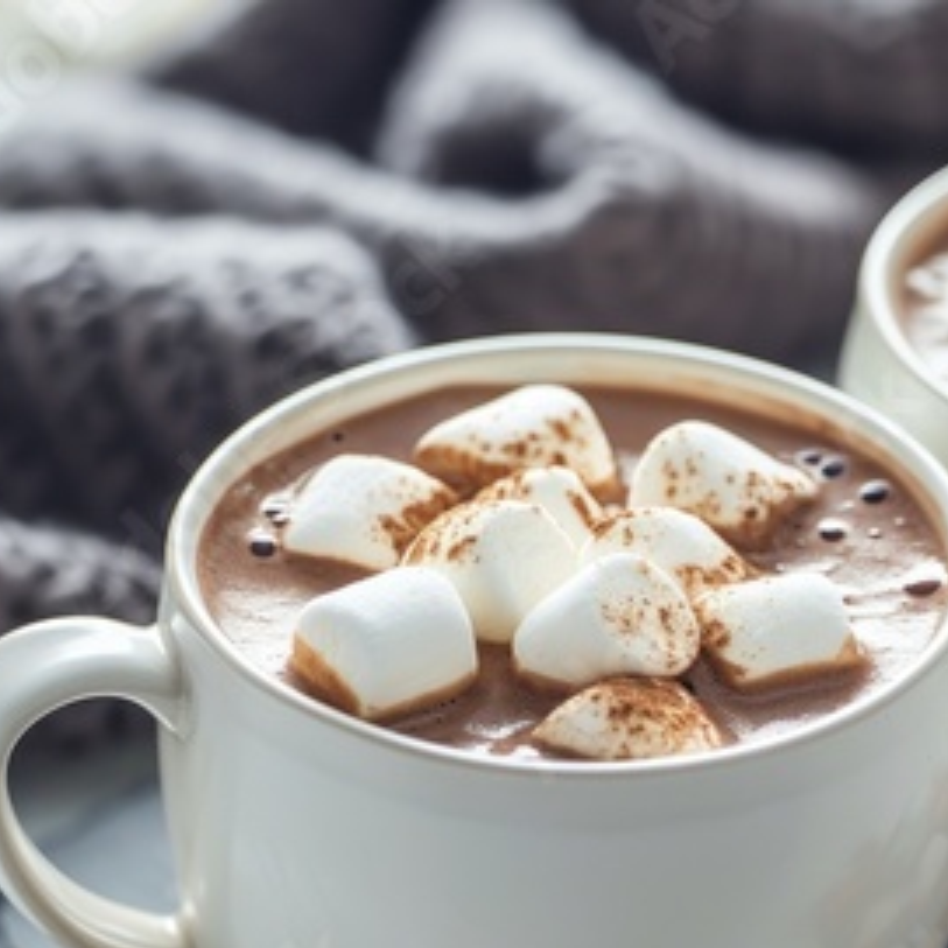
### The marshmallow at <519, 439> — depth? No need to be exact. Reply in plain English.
Looks like 447 mm.

